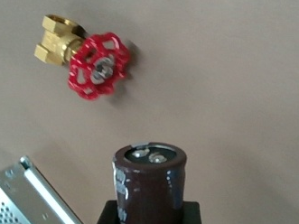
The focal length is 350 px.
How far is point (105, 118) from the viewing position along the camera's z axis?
0.966 feet

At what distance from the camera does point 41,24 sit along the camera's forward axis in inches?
11.72

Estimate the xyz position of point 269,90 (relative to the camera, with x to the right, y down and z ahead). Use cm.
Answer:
(8.4, -1.5, 24.0)

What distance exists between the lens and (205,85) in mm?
256

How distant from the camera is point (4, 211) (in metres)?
0.31

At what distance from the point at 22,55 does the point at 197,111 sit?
16.2cm

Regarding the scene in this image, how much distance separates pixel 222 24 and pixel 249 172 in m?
0.11

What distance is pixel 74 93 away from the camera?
301 millimetres

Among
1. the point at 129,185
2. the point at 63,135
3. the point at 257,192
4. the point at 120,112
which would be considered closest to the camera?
the point at 129,185

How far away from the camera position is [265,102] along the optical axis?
0.796 feet

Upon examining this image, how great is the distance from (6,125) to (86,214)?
0.368ft

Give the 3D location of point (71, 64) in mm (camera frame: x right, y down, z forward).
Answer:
(-51, -32, 237)

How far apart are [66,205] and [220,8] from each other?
0.22m

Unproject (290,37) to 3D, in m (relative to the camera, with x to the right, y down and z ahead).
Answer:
(0.094, -0.050, 0.227)

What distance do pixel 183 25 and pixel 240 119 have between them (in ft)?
0.26

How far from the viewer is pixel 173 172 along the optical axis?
136mm

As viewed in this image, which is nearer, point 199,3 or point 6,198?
point 199,3

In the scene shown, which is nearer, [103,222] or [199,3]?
[103,222]

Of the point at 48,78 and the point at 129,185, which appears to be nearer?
the point at 129,185

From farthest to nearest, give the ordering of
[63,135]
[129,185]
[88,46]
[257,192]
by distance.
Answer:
1. [63,135]
2. [257,192]
3. [88,46]
4. [129,185]

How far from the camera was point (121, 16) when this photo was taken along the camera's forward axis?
0.882ft

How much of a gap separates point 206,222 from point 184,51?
0.449ft

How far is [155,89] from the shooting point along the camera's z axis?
272 mm
